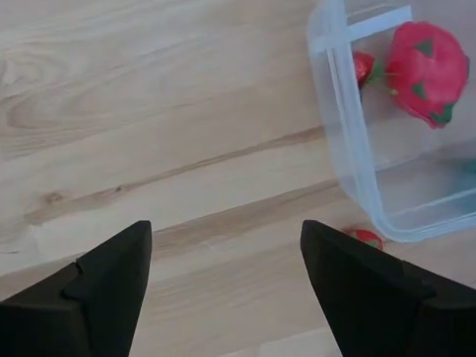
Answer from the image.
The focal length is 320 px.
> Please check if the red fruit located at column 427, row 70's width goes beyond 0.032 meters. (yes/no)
Yes.
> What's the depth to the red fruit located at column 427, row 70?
About 21.3 centimeters.
